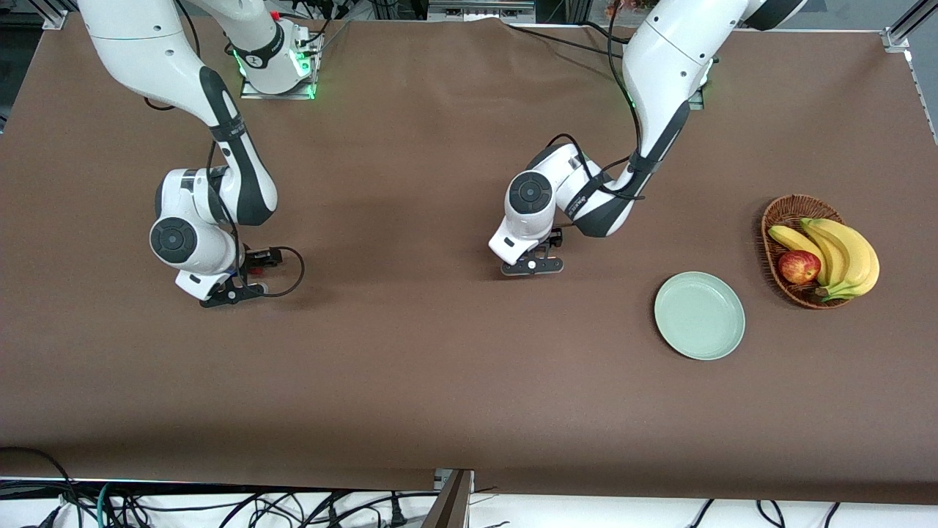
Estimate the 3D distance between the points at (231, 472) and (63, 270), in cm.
62.9
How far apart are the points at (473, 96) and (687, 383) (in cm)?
86.0
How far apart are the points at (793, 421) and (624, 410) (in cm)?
35.1
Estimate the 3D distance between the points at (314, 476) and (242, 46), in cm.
96.7
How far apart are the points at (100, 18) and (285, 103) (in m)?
0.661
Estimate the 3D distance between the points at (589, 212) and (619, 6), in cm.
180.8
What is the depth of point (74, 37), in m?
1.321
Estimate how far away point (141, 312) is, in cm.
107.3
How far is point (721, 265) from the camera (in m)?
1.108
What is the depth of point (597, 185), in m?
0.775
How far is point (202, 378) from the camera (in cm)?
102.7
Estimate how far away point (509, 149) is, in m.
1.208
